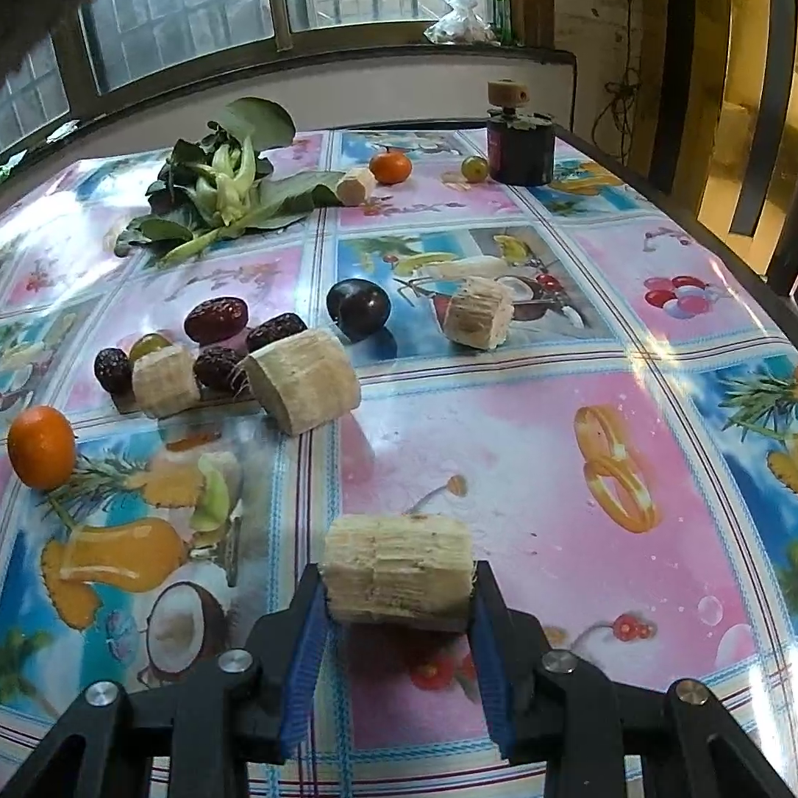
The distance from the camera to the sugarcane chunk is 4 inches.
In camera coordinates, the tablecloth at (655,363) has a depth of 7 inches.
